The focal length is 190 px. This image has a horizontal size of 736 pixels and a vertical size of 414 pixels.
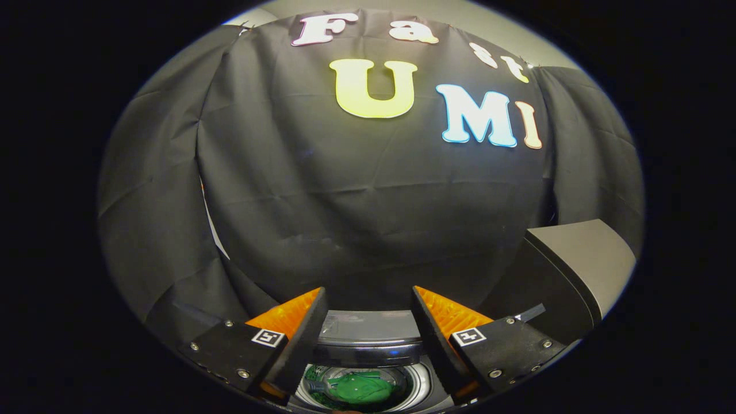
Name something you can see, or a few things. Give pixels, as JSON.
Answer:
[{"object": "washing machine", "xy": [368, 337]}]

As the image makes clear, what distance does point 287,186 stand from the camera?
55.0 cm

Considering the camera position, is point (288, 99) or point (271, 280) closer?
point (288, 99)

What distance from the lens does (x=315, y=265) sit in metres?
0.66

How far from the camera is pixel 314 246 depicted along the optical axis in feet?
2.11

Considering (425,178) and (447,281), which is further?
(447,281)

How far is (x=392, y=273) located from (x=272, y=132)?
75.0cm

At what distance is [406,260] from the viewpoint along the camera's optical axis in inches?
29.16

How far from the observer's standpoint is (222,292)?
44.4cm

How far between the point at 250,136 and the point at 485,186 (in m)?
0.88

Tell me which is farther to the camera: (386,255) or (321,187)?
(386,255)

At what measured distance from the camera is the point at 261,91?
1.285 ft

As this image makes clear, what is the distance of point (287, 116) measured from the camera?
468mm

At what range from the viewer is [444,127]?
0.59 metres

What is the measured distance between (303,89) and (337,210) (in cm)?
49.1

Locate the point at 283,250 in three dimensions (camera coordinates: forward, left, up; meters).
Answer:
(0.603, 0.312, -0.144)

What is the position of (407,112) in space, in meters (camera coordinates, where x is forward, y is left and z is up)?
(0.560, -0.124, 0.410)

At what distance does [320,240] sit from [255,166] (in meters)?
0.36
